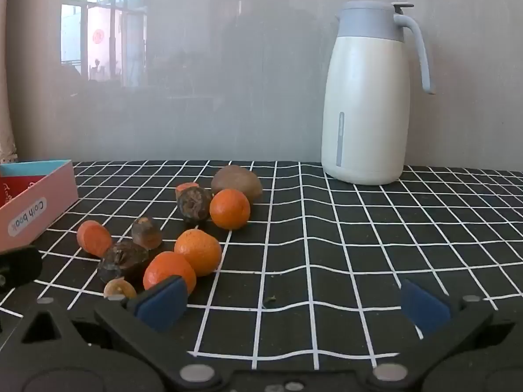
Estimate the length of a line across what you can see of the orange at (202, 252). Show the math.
Actual size ≈ 4.0 cm
Edge pixels: (183, 232), (216, 268)
Apparent size = √((216 − 183)² + (268 − 232)²) = 49 px
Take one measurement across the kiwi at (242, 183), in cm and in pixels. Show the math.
Actual size ≈ 6.0 cm
Edge pixels: (214, 176), (262, 188)
Apparent size = √((262 − 214)² + (188 − 176)²) = 49 px
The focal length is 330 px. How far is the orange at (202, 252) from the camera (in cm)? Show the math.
Distance = focal length × actual size / apparent size = 330 × 4.0 / 49 = 26.9 cm
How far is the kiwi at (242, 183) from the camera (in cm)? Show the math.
Distance = focal length × actual size / apparent size = 330 × 6.0 / 49 = 40.4 cm
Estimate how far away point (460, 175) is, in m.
0.54
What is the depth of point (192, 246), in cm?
24.8
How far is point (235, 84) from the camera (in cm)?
53.4
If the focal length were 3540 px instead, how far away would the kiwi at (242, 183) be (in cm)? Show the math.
Distance = focal length × actual size / apparent size = 3540 × 6.0 / 49 = 433.5 cm
